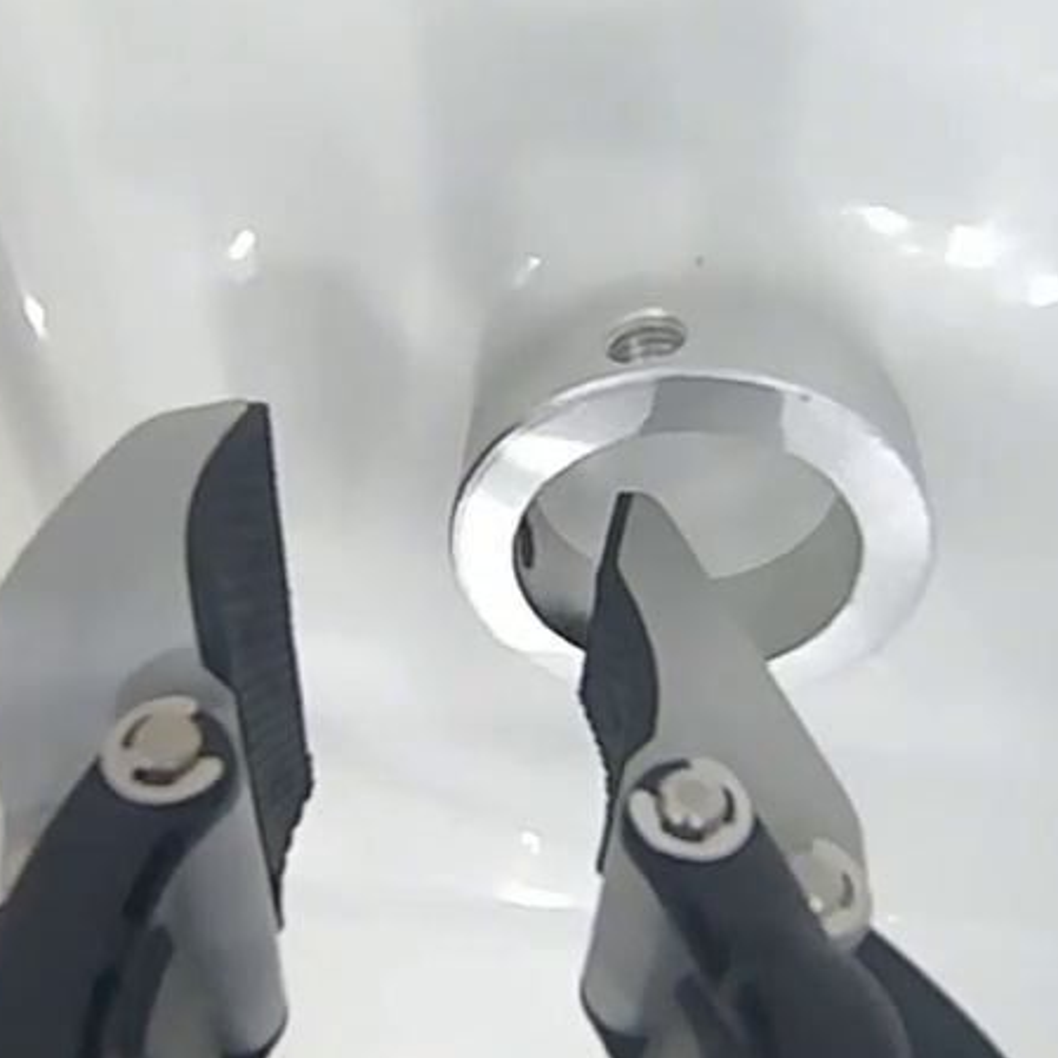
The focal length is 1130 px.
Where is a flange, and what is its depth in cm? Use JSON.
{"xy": [731, 408], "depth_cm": 11.5}
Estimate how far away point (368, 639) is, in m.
0.164
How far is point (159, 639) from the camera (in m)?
0.093
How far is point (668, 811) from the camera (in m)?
0.086
